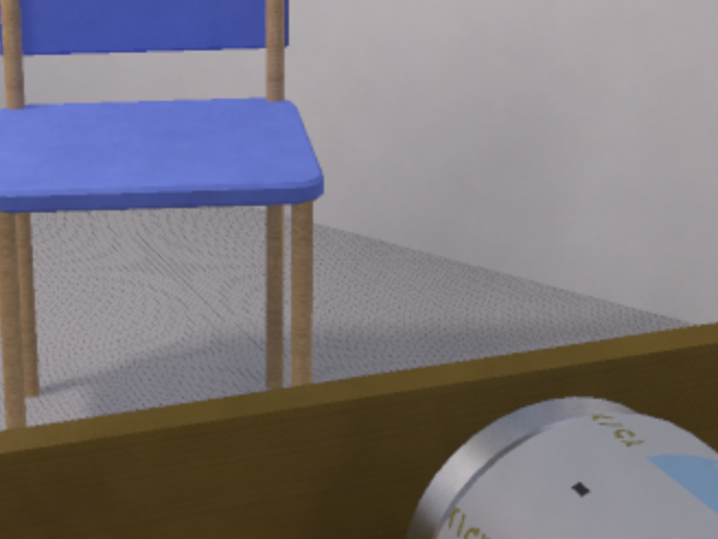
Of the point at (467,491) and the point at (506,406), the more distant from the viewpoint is the point at (506,406).
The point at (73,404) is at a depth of 107.0 inches.
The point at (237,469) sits 18.5 inches from the camera.
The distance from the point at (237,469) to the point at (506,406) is 3.1 inches.
